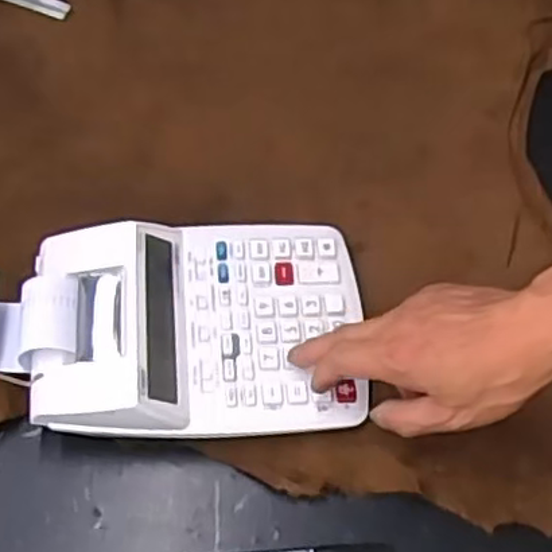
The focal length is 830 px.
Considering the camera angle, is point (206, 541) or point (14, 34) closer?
point (206, 541)

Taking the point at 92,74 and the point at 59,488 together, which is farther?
the point at 92,74

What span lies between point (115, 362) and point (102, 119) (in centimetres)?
27.9

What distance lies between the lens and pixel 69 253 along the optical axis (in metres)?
0.581

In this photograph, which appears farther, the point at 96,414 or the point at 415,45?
the point at 415,45

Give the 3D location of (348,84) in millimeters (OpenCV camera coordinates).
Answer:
(62, -166, 734)

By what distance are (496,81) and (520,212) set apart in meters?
0.147

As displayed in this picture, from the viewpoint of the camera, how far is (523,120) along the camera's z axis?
0.723 metres

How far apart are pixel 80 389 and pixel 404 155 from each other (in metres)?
0.329

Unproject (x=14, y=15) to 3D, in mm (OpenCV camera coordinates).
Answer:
(-247, -245, 785)

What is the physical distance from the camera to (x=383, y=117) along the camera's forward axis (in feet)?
2.335

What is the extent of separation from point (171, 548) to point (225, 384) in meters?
0.111

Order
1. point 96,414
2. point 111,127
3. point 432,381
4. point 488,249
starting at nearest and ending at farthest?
point 432,381, point 96,414, point 488,249, point 111,127

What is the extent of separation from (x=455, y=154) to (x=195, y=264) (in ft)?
0.792

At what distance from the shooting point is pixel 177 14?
0.796 metres

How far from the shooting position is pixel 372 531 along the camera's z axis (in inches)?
20.92

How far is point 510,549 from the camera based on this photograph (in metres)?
0.527

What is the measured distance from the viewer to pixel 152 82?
2.484ft

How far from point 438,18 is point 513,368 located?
0.466 meters

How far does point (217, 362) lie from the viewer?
0.561m

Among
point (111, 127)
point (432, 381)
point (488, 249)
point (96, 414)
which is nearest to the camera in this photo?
point (432, 381)

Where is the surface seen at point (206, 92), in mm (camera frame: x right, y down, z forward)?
(-62, -164, 751)

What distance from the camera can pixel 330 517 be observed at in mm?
535
